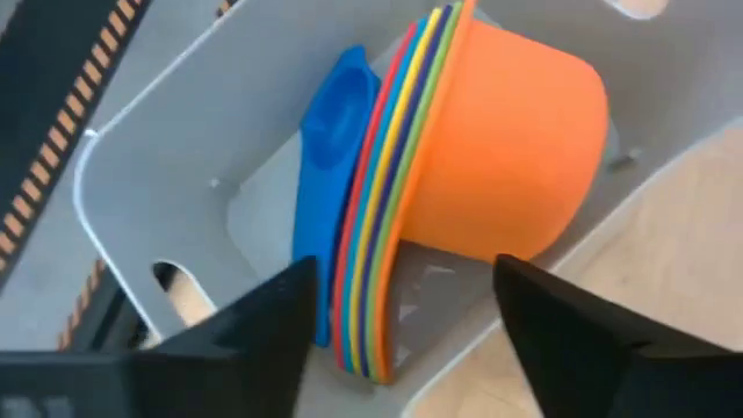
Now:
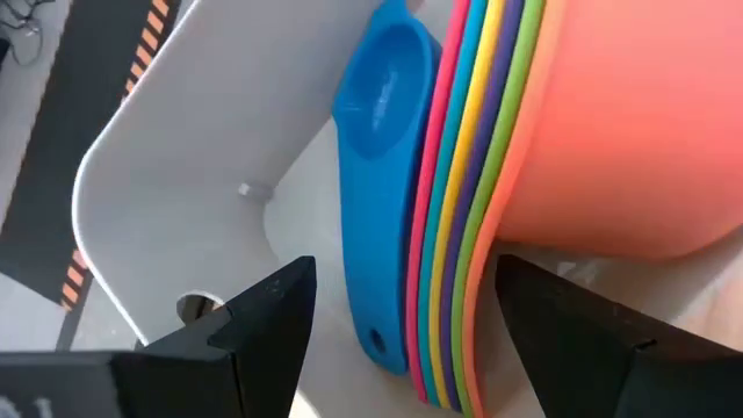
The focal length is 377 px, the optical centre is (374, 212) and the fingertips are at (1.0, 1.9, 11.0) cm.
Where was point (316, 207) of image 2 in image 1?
[274, 207]
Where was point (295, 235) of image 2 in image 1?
[253, 228]
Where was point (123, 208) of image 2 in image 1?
[121, 196]
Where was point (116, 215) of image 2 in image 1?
[115, 201]
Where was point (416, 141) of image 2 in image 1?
[353, 162]
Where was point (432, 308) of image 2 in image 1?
[353, 298]
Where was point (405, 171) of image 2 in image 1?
[344, 185]
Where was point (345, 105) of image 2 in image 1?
[311, 123]
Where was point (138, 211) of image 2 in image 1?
[131, 199]
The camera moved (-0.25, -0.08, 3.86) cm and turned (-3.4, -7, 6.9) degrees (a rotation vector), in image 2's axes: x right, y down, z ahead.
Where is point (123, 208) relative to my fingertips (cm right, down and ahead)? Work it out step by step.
Same point in image 1: (121, 196)
Lens distortion: small
With the camera's turn undone = (121, 196) rotated by (3.4, 7, -6.9) degrees = (181, 201)
Disparity in x = 181 - 123 = 58 px
Pixels from centre = 181 - 374 = -193 px
Depth = (focal length * move right - pixels from centre * move ahead) / disparity = (377 * (-0.25) - (-193) * 3.86) / 58 = (-94.25 - (-744.98)) / 58 = 650.73 / 58 = 11.2 cm
Right of the camera = (x - centre x) * depth / focal length = (123 - 374) * 11.2 / 377 = -7.5 cm
Down from the camera = (y - centre y) * depth / focal length = (208 - 212) * 11.2 / 377 = -0.1 cm
From the fingertips = (right, down, depth) - fingertips = (-7.5, -0.1, 11.2) - (1.0, 1.9, 11.0) = (-8.5, -2.0, 0.2) cm
Would closing now pinch that exact spot? no
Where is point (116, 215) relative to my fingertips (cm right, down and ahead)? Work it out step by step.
Same point in image 1: (115, 201)
Lens distortion: small
With the camera's turn undone = (115, 201) rotated by (3.4, 7, -6.9) degrees = (177, 207)
Disparity in x = 177 - 116 = 61 px
Pixels from centre = 177 - 374 = -197 px
Depth = (focal length * move right - pixels from centre * move ahead) / disparity = (377 * (-0.25) - (-197) * 3.86) / 61 = (-94.25 - (-760.42)) / 61 = 666.17 / 61 = 10.9 cm
Right of the camera = (x - centre x) * depth / focal length = (116 - 374) * 10.9 / 377 = -7.5 cm
Down from the camera = (y - centre y) * depth / focal length = (215 - 212) * 10.9 / 377 = 0.1 cm
From the fingertips = (right, down, depth) - fingertips = (-7.5, 0.1, 10.9) - (1.0, 1.9, 11.0) = (-8.5, -1.8, -0.1) cm
Would closing now pinch that exact spot? no
